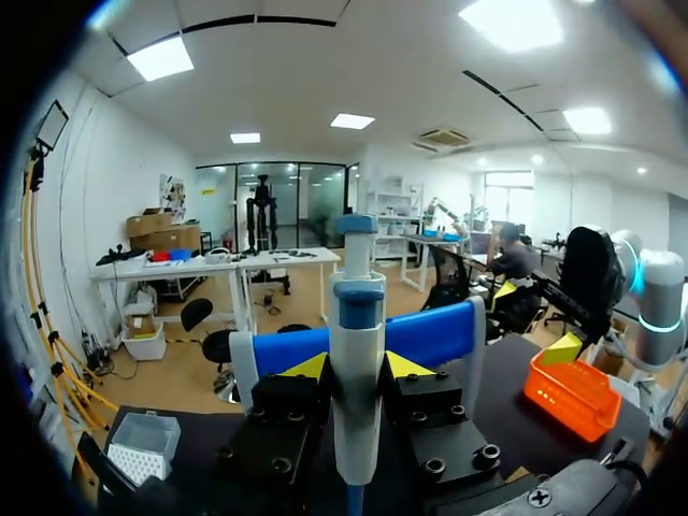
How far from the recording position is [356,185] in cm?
555.8

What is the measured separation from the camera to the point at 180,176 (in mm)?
3391

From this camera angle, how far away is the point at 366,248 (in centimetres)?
9.4

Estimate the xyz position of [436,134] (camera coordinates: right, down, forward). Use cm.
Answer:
(145.5, -236.9, 333.8)

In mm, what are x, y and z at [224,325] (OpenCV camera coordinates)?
(-1336, 577, 2018)

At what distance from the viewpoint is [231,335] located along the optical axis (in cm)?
17.0

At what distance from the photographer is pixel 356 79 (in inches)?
73.03

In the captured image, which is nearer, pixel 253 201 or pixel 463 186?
pixel 253 201

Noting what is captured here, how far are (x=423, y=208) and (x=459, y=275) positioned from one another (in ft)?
13.459

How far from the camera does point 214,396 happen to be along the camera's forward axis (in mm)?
1138

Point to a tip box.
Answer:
(140, 446)

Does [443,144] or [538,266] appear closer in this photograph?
[538,266]

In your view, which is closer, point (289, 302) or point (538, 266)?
point (538, 266)

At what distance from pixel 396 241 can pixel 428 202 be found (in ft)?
4.648

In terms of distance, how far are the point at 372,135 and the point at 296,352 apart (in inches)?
180.73

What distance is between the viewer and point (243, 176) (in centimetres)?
482.0

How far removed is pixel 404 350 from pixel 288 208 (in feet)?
18.667

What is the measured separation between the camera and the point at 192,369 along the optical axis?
1.316 m
